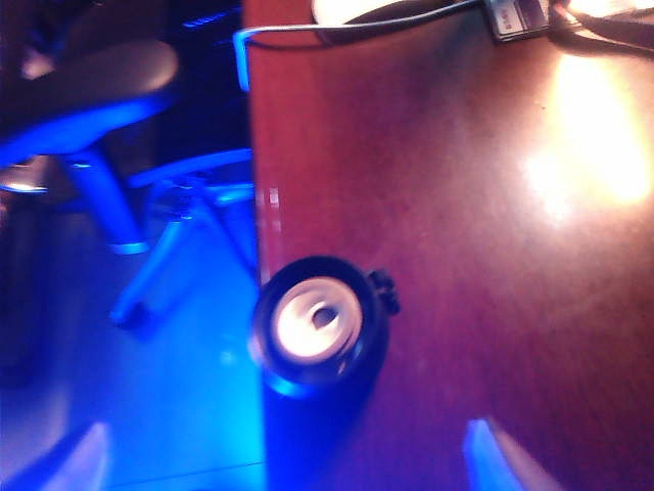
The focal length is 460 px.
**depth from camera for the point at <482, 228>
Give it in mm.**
256mm

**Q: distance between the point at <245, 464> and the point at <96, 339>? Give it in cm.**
49.4cm

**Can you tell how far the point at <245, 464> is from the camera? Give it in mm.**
936mm

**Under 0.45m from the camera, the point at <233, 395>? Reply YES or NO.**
NO

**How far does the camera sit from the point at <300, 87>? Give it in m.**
0.341m

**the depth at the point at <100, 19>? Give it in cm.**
67.6cm

